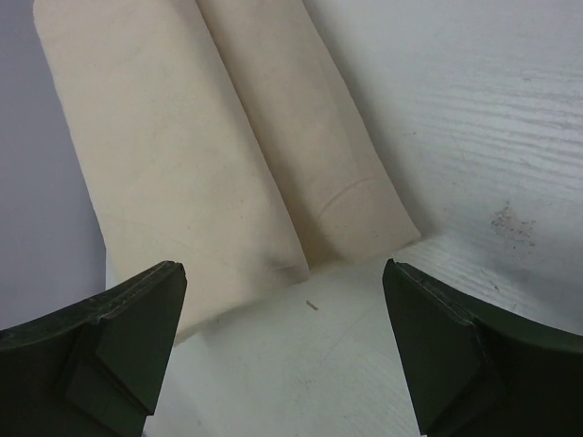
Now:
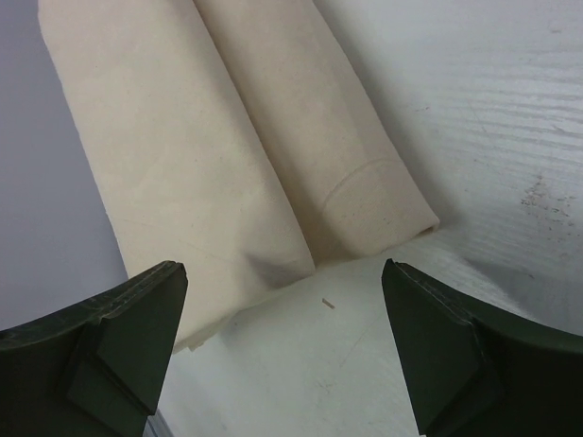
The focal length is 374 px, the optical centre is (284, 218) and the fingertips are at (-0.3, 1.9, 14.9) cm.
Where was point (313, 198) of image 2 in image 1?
[308, 209]
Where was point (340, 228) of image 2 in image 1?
[333, 238]
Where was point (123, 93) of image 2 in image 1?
[123, 94]
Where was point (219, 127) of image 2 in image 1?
[223, 137]
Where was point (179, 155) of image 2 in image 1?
[179, 159]
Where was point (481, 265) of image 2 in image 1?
[454, 275]
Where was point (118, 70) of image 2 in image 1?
[120, 72]
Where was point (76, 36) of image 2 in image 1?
[75, 33]
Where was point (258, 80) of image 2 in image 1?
[261, 96]
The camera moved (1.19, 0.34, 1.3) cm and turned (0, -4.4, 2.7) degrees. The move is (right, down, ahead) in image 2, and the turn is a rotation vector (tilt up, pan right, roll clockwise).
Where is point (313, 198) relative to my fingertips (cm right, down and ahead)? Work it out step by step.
Match in image 1: (308, 209)
Lens distortion: small
Corrected for the turn = (308, 209) rotated by (0, 4.4, -2.7) degrees = (337, 207)
Disparity in x = 337 − 313 = 24 px
Pixels from centre = 337 − 284 = 53 px
Depth = (focal length × move right − pixels from centre × move ahead) ÷ disparity = (374 × 1.19 − 53 × 1.3) ÷ 24 = (445.06 − 68.9) ÷ 24 = 376.16 ÷ 24 = 15.7 cm
Right of the camera = (x − centre x) × depth ÷ focal length = (313 − 284) × 15.7 ÷ 374 = 1.2 cm
Down from the camera = (y − centre y) × depth ÷ focal length = (198 − 218) × 15.7 ÷ 374 = -0.8 cm
From the fingertips = (right, down, depth) − fingertips = (1.2, -0.8, 15.7) − (-0.3, 1.9, 14.9) = (1.5, -2.7, 0.8) cm
Between the fingers? no
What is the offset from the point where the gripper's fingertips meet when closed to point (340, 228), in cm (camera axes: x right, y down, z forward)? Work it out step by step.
Match in image 1: (333, 238)
Lens distortion: small
Corrected for the turn = (333, 238) rotated by (0, 4.4, -2.7) degrees = (363, 235)
Disparity in x = 363 − 340 = 23 px
Pixels from centre = 363 − 284 = 79 px
Depth = (focal length × move right − pixels from centre × move ahead) ÷ disparity = (374 × 1.19 − 79 × 1.3) ÷ 23 = (445.06 − 102.7) ÷ 23 = 342.36 ÷ 23 = 14.9 cm
Right of the camera = (x − centre x) × depth ÷ focal length = (340 − 284) × 14.9 ÷ 374 = 2.2 cm
Down from the camera = (y − centre y) × depth ÷ focal length = (228 − 218) × 14.9 ÷ 374 = 0.4 cm
From the fingertips = (right, down, depth) − fingertips = (2.2, 0.4, 14.9) − (-0.3, 1.9, 14.9) = (2.5, -1.5, 0.0) cm
Between the fingers? maybe
